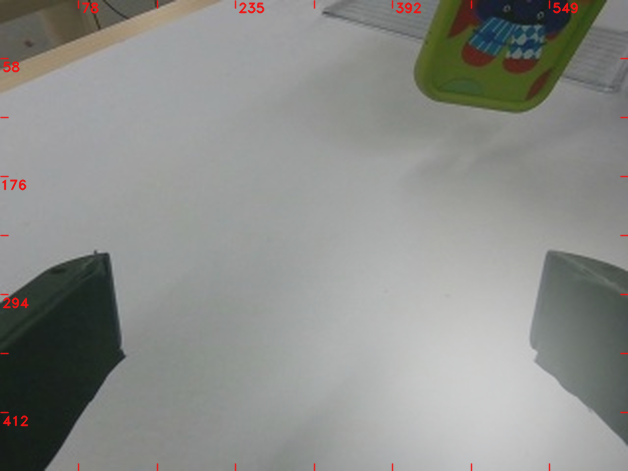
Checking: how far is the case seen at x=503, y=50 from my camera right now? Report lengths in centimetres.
22
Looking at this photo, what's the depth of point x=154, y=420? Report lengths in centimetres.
16
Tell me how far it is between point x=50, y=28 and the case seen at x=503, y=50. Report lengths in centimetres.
199
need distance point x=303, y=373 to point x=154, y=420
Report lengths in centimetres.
6
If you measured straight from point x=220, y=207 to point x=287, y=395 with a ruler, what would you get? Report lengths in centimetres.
11
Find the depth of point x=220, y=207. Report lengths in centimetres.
23
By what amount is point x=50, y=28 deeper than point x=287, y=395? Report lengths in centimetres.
148
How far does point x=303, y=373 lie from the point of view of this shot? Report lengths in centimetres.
17
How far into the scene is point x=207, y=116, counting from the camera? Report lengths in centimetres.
29
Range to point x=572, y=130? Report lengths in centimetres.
28
